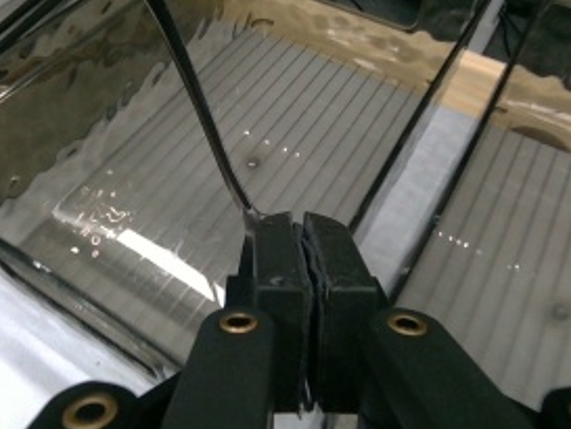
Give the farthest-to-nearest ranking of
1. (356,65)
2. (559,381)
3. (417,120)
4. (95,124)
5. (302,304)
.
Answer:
(356,65)
(95,124)
(559,381)
(417,120)
(302,304)

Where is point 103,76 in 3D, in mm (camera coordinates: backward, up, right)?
(-234, 73, -97)

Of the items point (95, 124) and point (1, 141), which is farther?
point (95, 124)

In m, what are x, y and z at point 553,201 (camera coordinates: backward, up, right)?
(-0.265, 0.007, 0.149)

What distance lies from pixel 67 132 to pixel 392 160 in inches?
6.49

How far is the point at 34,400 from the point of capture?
186 millimetres

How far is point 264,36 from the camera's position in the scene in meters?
0.33

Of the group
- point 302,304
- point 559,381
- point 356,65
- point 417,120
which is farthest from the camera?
point 356,65

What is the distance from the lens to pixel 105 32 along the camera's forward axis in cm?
22.7

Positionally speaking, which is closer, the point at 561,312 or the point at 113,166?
the point at 561,312

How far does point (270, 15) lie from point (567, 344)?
275mm

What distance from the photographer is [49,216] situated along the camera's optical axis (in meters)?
0.24

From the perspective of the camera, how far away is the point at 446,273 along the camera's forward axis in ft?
0.77

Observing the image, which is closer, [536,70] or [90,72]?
[90,72]

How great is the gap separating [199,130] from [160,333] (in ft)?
0.42

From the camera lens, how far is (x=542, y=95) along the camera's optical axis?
28.4 centimetres

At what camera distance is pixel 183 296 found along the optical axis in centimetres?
21.8

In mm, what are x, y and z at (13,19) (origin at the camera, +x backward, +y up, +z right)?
(-323, 146, -203)

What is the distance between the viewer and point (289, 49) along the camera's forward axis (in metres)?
0.33

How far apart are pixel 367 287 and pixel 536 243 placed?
0.21 metres

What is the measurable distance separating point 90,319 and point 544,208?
24.2 centimetres

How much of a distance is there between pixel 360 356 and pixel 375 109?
0.798ft

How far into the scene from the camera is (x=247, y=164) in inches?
10.44
